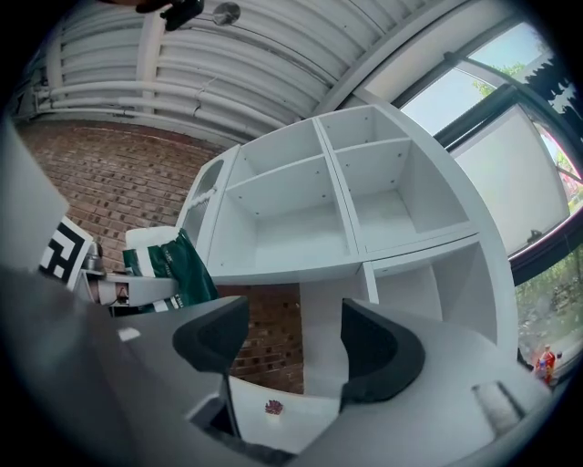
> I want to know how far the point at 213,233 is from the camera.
40.3 cm
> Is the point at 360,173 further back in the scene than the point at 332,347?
no
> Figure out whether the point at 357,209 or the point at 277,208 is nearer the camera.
the point at 357,209
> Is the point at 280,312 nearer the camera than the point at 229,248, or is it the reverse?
the point at 229,248
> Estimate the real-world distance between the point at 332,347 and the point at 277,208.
85.7 cm
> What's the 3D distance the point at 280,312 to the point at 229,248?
63.4 cm
